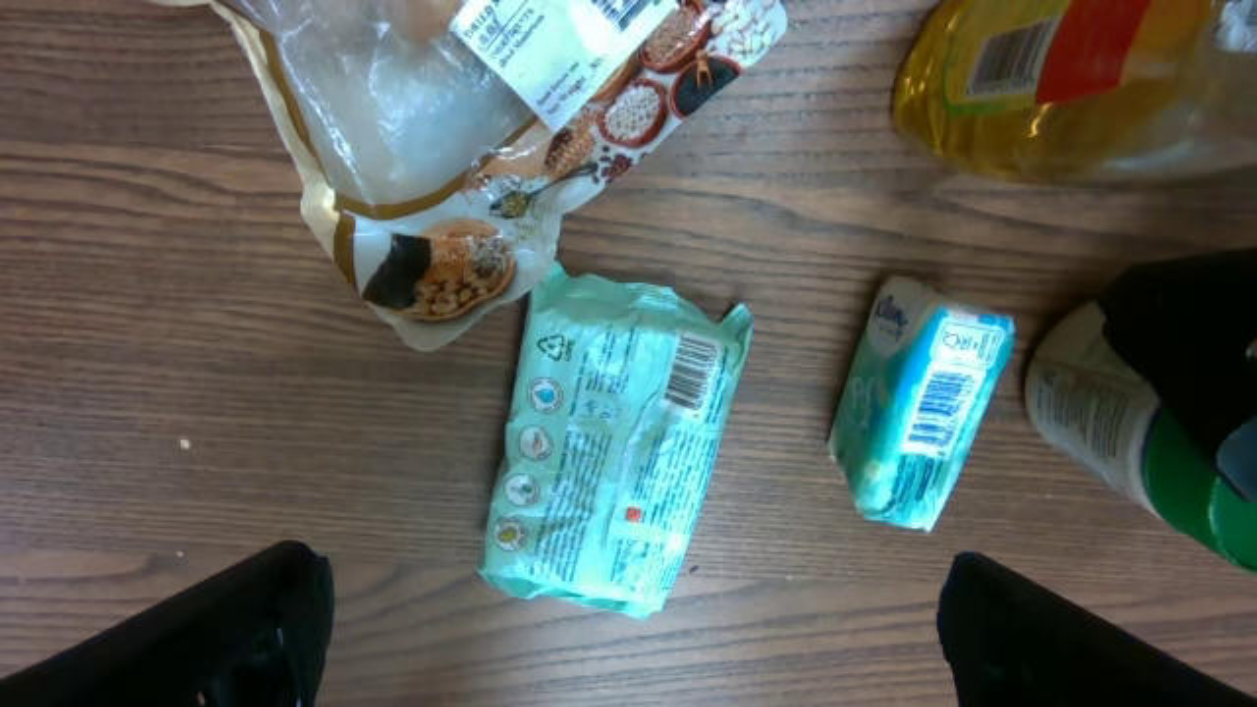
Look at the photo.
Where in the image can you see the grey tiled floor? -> not visible
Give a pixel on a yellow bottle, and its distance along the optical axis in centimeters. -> <1063, 79>, 13 cm
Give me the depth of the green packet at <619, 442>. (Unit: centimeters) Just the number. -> 23
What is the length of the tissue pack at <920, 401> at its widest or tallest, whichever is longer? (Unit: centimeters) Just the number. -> 7
